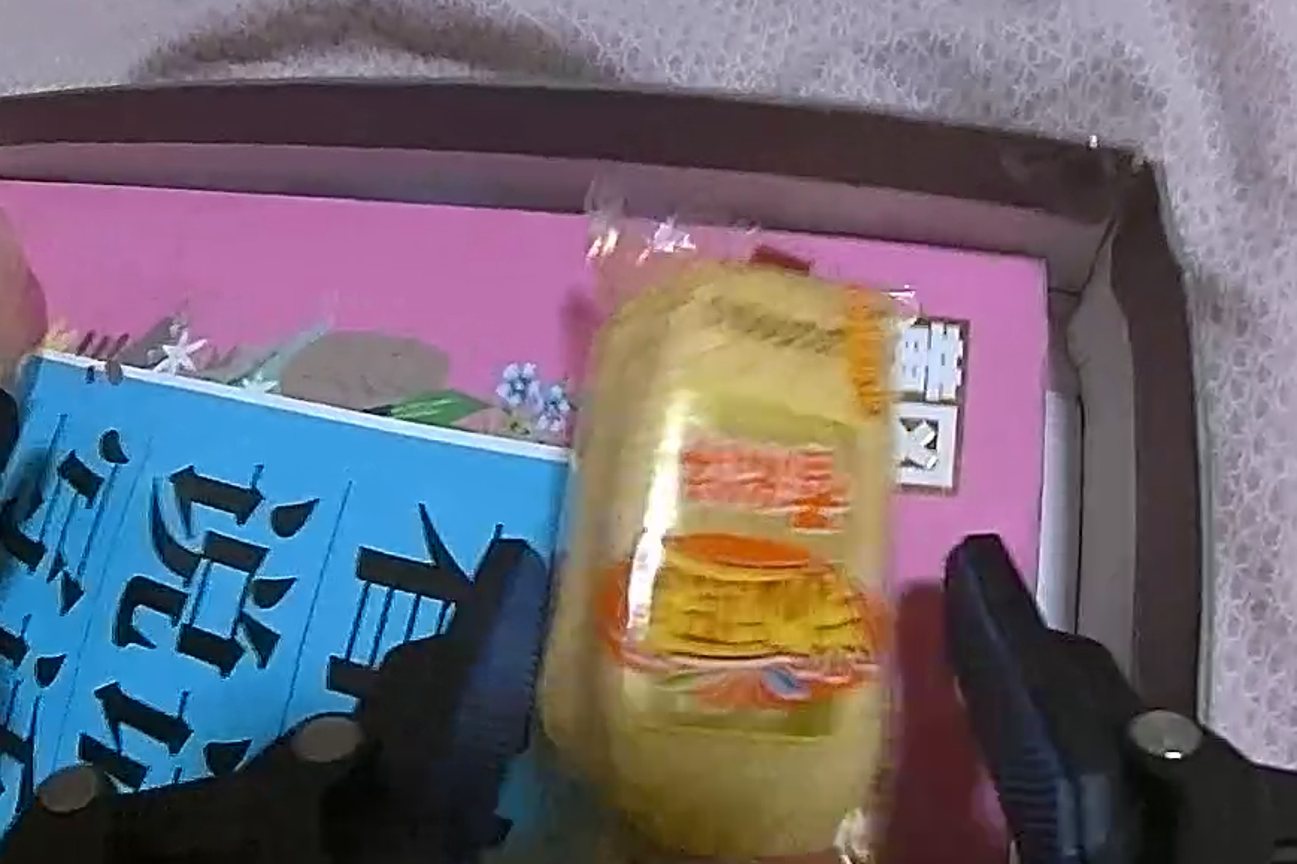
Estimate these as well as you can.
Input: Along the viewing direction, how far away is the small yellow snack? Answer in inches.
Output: About 3.9 in.
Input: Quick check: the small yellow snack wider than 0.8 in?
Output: Yes.
